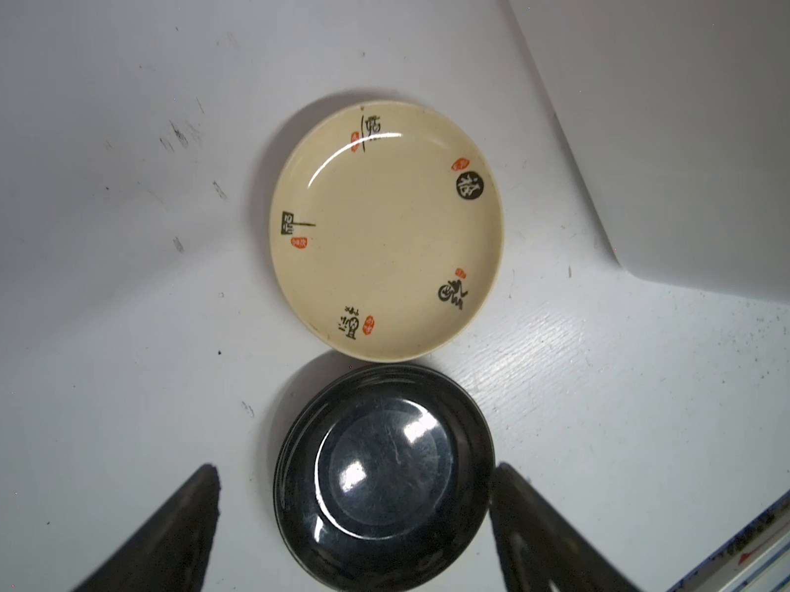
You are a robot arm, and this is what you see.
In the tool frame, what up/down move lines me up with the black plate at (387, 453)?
down 0.106m

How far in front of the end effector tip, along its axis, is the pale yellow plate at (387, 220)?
around 0.158m

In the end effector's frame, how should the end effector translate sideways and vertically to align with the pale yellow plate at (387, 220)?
right 0.025m, up 0.025m

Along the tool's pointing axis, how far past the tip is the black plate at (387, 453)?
around 0.093m

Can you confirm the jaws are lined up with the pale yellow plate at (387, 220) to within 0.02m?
no

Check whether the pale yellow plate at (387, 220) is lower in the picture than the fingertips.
no

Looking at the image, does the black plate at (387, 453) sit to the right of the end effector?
yes

